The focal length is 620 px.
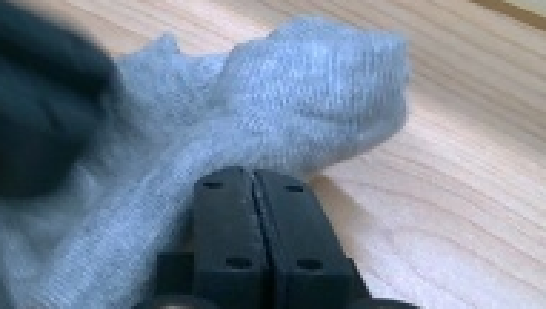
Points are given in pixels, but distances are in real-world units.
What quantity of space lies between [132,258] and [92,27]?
12.1cm

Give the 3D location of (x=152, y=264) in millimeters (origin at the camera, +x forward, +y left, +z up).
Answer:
(81, 16, -15)

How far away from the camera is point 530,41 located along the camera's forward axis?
18.4 centimetres

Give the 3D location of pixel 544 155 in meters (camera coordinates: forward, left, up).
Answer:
(0.160, -0.065, -0.001)

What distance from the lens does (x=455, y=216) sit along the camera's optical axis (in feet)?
0.486

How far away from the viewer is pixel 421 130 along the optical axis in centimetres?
16.3

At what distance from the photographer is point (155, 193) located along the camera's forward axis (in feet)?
0.279

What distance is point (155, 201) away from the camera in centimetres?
8.4

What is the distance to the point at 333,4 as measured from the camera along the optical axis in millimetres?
191

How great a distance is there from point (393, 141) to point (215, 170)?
7.9cm

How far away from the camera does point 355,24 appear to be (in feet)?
0.610

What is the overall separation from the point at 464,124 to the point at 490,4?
0.045 meters

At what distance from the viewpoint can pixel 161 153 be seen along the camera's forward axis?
0.303 feet

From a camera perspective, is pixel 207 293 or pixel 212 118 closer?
pixel 207 293

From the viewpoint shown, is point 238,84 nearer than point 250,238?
No

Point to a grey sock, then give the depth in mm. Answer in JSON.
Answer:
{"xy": [164, 184], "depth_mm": 86}

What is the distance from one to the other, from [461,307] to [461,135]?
0.047 meters

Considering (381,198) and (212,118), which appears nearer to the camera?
(212,118)
